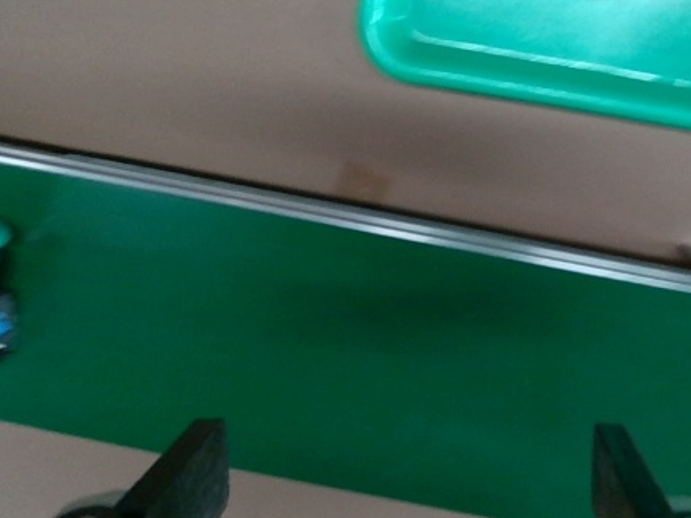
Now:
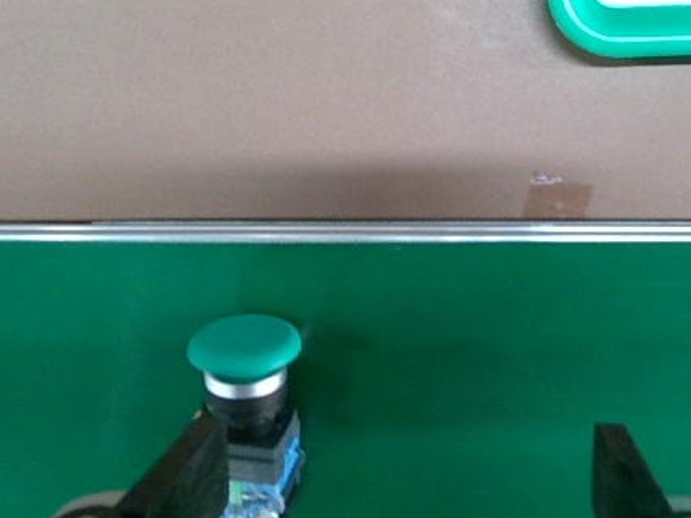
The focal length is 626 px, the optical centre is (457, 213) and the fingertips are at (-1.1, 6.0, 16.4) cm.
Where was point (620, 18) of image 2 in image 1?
[419, 51]
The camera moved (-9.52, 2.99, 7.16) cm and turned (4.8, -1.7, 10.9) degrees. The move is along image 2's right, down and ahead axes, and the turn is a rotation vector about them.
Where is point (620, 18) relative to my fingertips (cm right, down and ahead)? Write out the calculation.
Same point in image 1: (419, 51)
Lens distortion: small
Without the rotation = (419, 51) rotated by (-4.8, 1.7, -10.9) degrees = (414, 114)
Shift in x = 414 - 620 = -206 px
Pixels from centre = 414 - 457 = -43 px
Depth = (focal length * move right - pixels from centre * move ahead) / shift = (626 * (-9.52) - (-43) * 7.16) / (-206) = (-5959.52 - (-307.88)) / (-206) = -5651.64 / (-206) = 27.4 cm
Right of the camera = (x - centre x) * depth / focal length = (620 - 457) * 27.4 / 626 = 7.1 cm
Down from the camera = (y - centre y) * depth / focal length = (18 - 213) * 27.4 / 626 = -8.5 cm
Offset = (right, down, depth) - fingertips = (7.1, -8.5, 27.4) - (-1.1, 6.0, 16.4) = (8.2, -14.5, 11.0) cm
Between the fingers? no
